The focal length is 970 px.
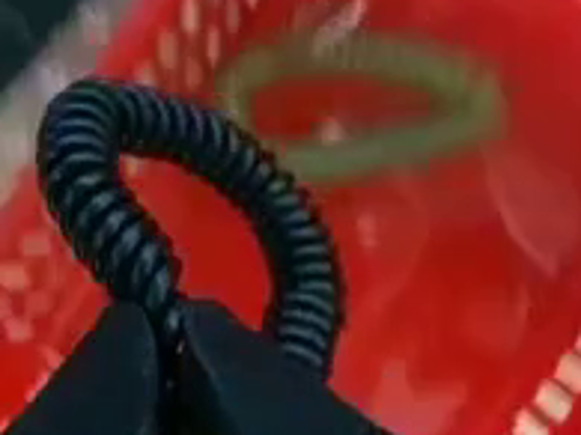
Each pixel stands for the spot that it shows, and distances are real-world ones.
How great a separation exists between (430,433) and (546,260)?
0.138ft

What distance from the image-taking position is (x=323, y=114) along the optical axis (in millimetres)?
204

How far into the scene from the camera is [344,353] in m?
0.208

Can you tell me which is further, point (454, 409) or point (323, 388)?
point (454, 409)

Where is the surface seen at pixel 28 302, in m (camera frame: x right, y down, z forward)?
(-0.049, 0.016, 0.176)

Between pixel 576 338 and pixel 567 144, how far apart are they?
3.8 centimetres

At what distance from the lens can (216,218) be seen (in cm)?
20.7

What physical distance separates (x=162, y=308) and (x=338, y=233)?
10.7 cm

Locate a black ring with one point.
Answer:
(183, 216)

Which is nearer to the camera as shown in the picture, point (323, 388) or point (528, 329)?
point (323, 388)

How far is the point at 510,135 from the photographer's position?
20.8 cm

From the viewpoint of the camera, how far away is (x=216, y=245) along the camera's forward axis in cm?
20.8

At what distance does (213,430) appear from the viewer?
87 mm

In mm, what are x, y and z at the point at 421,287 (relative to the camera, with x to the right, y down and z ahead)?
(25, 14, 208)

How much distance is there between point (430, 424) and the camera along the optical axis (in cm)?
20.8

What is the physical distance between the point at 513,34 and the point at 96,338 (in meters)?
0.140

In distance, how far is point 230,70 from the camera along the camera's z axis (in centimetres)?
19.9
